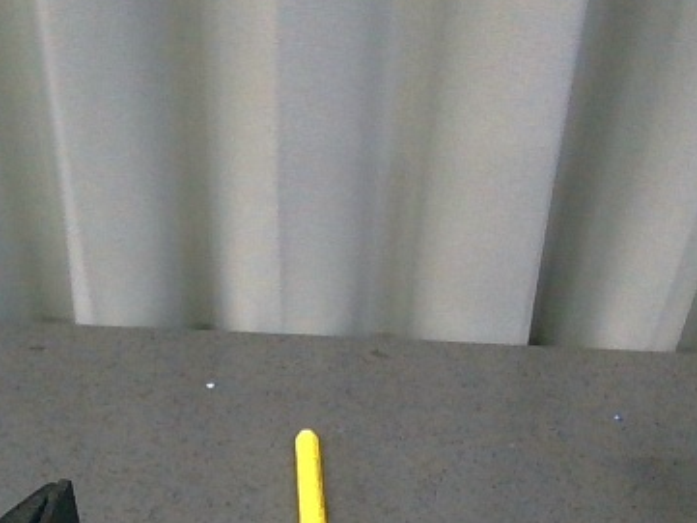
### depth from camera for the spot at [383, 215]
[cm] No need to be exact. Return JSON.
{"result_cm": 65}

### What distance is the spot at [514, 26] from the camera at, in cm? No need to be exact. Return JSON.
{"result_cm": 54}

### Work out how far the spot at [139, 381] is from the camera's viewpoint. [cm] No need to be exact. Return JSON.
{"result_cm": 58}

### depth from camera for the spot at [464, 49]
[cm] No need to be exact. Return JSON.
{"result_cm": 56}

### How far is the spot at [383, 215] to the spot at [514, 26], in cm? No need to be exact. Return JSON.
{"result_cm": 18}

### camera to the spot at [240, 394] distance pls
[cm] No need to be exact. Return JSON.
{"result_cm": 57}

